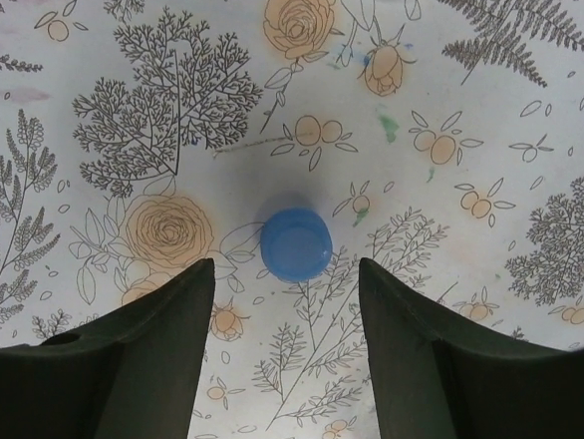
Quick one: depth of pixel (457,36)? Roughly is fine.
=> 0.16 metres
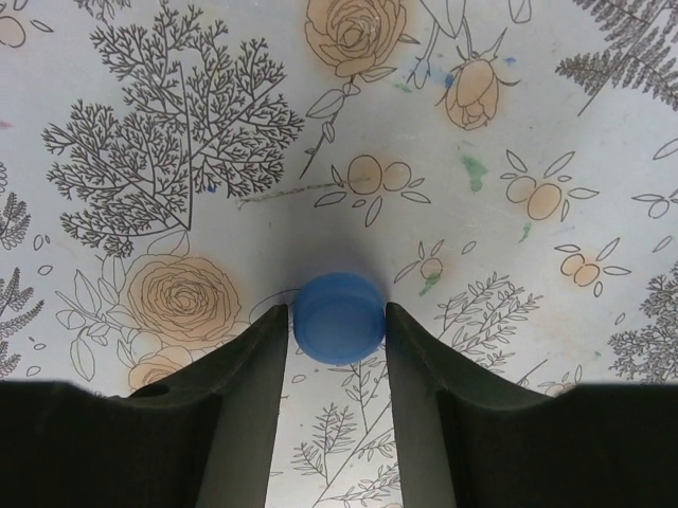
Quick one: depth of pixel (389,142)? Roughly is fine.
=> 0.13 metres
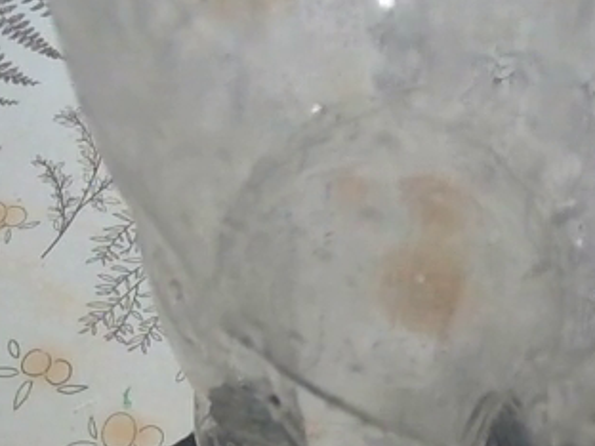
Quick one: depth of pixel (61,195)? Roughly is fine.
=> 0.29 metres
